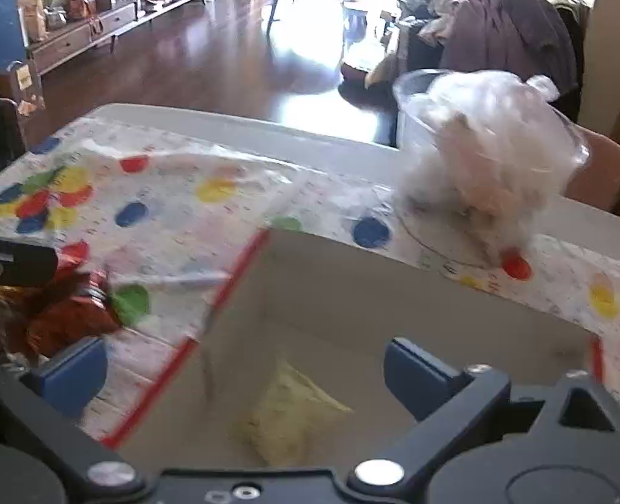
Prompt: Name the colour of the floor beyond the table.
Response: dark brown

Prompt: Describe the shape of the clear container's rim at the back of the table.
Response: The rim of the clear container is round.

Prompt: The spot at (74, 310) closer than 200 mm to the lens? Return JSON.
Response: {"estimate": false}

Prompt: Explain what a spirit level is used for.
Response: A spirit level is used to check whether a surface is perfectly horizontal or vertical.

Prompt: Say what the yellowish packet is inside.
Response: The yellowish packet is inside an open box with red edges.

